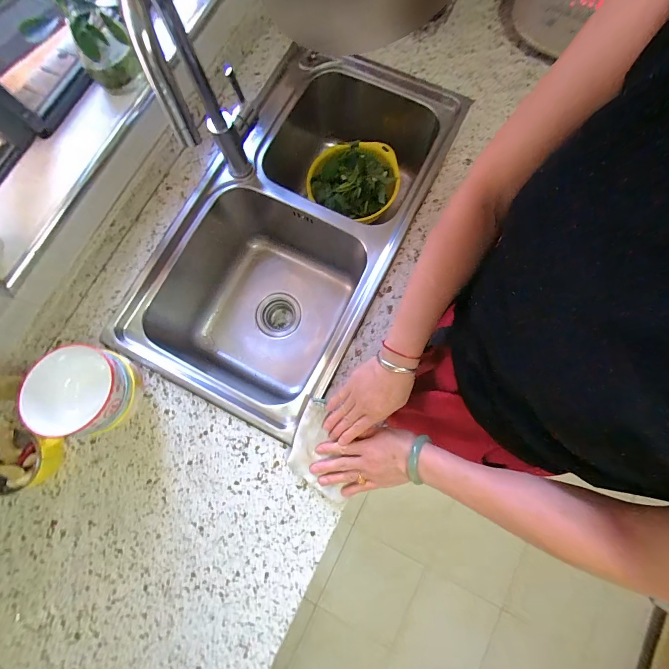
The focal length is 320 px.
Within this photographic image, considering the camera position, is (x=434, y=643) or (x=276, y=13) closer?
(x=276, y=13)

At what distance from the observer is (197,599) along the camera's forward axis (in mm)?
487

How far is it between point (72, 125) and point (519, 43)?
0.861 m

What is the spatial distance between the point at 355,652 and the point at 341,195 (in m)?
1.547

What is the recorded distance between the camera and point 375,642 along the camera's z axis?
117.1 cm

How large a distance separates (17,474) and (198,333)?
1.250 ft

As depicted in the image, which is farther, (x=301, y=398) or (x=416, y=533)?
(x=416, y=533)

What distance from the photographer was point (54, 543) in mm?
506

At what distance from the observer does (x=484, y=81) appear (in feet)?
2.157

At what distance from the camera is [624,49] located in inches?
7.67

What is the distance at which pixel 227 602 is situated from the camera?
0.486m

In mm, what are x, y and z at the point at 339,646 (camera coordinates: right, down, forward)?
(19, 1157, 1189)

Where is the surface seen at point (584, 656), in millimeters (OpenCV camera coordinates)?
(883, 1135, 1130)

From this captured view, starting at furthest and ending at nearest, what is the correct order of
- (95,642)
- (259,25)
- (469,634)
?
(469,634) → (259,25) → (95,642)

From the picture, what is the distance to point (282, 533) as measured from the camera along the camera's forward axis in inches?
19.79

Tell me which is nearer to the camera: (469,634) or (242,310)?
(242,310)

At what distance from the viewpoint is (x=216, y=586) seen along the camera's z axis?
491 mm

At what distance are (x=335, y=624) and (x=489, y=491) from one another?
49.35 inches

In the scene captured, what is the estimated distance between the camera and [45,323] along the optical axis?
1.802ft

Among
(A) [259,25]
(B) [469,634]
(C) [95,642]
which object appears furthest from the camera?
(B) [469,634]

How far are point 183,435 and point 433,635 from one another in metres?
1.292

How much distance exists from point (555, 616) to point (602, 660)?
7.65 inches

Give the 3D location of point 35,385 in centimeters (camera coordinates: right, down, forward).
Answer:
(-40.0, 6.8, 42.9)
